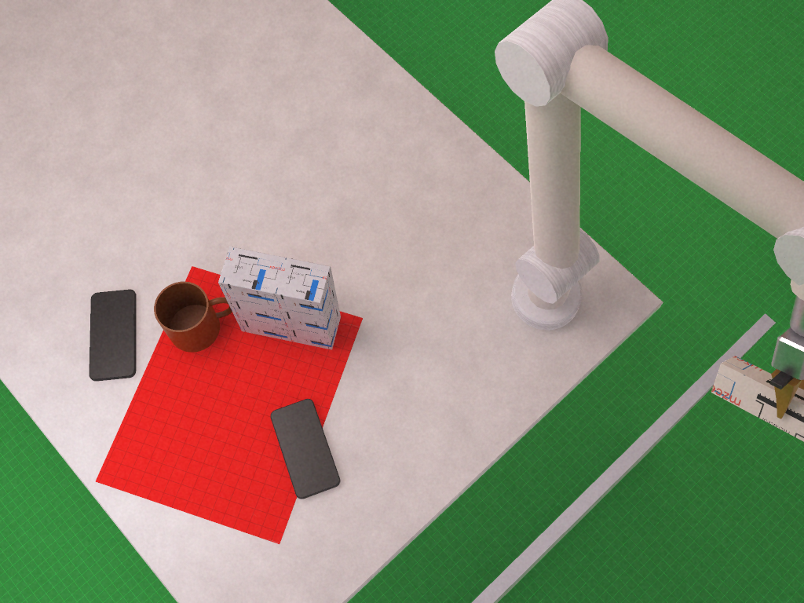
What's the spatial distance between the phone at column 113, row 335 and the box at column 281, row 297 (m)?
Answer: around 0.37 metres
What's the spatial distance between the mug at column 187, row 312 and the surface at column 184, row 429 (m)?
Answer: around 0.20 metres
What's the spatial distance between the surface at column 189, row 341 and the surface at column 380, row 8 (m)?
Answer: around 1.45 metres
